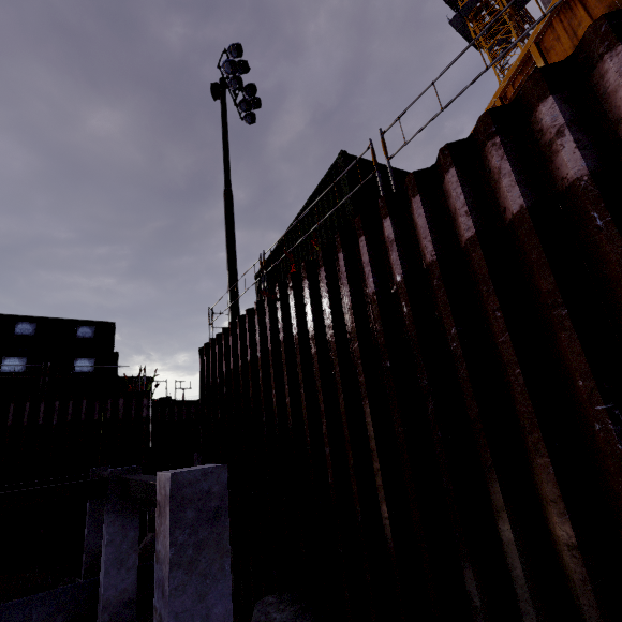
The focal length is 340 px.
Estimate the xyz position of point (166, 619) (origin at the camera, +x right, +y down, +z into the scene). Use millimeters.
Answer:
(-1321, 2815, 3087)

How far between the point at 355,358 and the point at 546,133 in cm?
336

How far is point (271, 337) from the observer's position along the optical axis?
7.07 metres

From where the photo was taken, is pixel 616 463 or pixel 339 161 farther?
pixel 339 161

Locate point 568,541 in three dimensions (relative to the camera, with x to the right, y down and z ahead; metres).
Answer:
(2.04, 1.82, 2.74)

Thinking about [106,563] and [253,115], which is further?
[253,115]

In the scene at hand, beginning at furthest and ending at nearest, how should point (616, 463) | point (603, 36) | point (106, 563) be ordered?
1. point (106, 563)
2. point (603, 36)
3. point (616, 463)

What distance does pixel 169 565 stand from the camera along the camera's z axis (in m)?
3.19

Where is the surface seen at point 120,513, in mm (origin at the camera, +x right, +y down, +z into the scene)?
(-3972, 4206, 7040)

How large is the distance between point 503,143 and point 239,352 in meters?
6.57

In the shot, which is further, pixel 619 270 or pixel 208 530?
pixel 208 530

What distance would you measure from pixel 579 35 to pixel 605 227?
3004mm

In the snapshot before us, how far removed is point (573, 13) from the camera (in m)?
4.16

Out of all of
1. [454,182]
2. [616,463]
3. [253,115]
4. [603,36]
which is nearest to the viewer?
[616,463]

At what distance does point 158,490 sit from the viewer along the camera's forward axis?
12.4 ft

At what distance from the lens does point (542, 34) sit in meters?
4.61

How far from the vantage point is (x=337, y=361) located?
5255 mm

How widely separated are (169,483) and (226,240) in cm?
946

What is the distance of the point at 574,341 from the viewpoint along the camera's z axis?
2.85 m

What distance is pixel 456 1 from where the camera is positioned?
1492 inches

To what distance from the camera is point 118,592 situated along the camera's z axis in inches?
260

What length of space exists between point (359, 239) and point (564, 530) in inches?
153

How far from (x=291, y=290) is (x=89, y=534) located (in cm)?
1040
